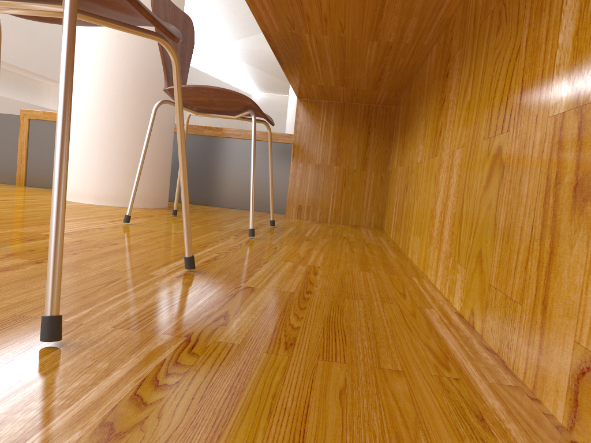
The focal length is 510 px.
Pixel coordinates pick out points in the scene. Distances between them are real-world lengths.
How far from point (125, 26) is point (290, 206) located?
170 cm

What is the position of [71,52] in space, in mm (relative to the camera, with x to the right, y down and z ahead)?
(-208, -157, 475)

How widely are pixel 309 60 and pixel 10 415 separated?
1.45 metres

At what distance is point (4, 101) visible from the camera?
3.93 m

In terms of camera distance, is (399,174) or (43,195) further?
(43,195)

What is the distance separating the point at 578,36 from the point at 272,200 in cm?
139

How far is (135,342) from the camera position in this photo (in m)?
0.48

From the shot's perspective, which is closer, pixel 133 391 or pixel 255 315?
pixel 133 391

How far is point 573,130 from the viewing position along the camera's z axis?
0.43m

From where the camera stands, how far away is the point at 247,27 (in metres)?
8.03

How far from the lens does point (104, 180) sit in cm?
202

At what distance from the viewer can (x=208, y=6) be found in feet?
23.4

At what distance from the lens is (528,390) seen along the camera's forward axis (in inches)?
18.2

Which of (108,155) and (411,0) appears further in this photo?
(108,155)

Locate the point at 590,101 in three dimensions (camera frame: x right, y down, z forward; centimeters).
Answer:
(23, -10, 41)

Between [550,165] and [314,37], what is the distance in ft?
3.26

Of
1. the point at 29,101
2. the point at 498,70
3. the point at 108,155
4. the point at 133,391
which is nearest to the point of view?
the point at 133,391

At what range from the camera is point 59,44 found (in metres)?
4.56

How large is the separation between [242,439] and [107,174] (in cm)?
186

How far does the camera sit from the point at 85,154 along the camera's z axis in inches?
79.5

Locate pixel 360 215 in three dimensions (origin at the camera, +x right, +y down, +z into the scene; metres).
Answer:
(0.30, -0.03, 2.35)

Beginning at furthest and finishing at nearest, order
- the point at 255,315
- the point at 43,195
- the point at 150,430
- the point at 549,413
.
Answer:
the point at 43,195
the point at 255,315
the point at 549,413
the point at 150,430

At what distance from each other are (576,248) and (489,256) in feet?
0.77
